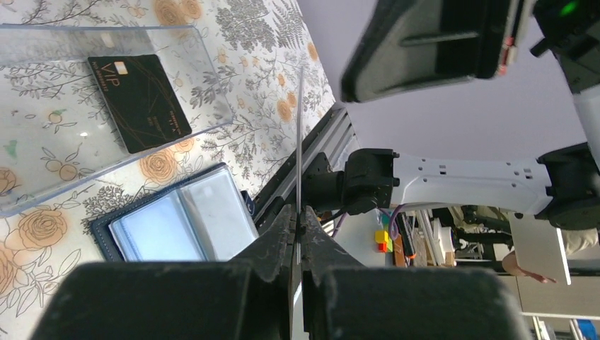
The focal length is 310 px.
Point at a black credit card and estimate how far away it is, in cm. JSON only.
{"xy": [140, 98], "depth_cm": 28.2}
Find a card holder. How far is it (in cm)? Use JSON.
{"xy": [188, 223], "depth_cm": 30.3}
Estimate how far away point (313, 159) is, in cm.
56.5
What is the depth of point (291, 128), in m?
0.521
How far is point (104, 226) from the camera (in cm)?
23.9
